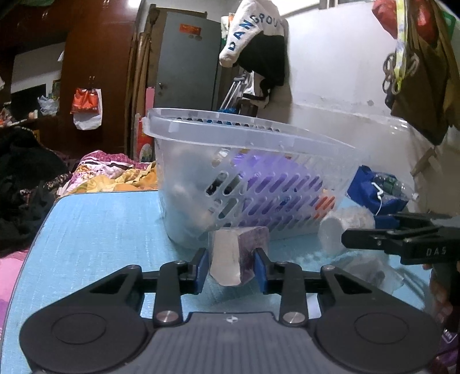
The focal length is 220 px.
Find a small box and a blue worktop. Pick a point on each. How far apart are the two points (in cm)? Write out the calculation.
Small box: at (239, 256), depth ≈ 15.0 cm
Blue worktop: at (101, 230), depth ≈ 21.3 cm
Difference across the image ≈ 15.5 cm
Depth difference = 21.3 − 15.0 = 6.3 cm
Straight-line distance = √(difference across the image² + depth difference²) = √(15.5² + 6.3²) = 16.7 cm
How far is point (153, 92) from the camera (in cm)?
215.0
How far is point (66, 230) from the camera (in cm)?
19.7
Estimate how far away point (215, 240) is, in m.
0.157
